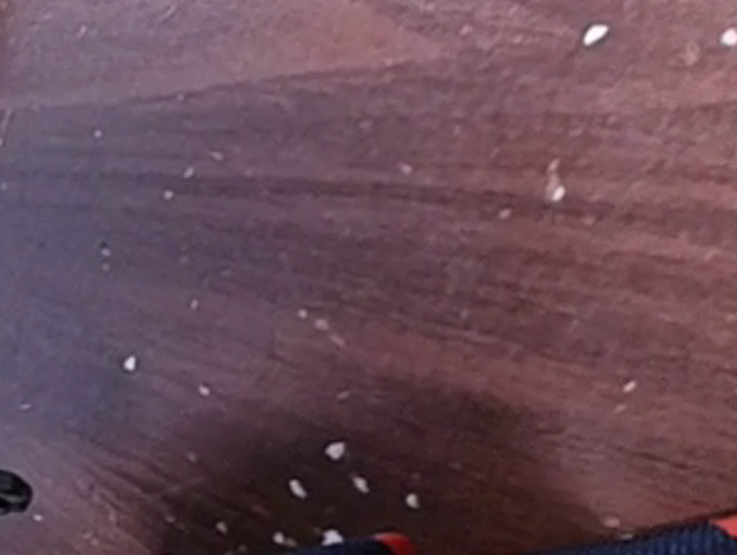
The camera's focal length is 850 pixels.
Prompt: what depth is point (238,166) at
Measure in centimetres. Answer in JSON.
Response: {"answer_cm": 16.2}

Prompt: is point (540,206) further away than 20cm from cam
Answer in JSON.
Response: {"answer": false}

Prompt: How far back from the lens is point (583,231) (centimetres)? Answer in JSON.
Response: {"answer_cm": 12.1}

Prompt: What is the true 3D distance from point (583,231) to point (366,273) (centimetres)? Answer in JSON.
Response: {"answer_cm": 3.8}

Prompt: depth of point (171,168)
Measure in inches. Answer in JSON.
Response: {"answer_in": 6.8}

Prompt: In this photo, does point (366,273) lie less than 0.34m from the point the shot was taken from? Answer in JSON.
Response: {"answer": true}

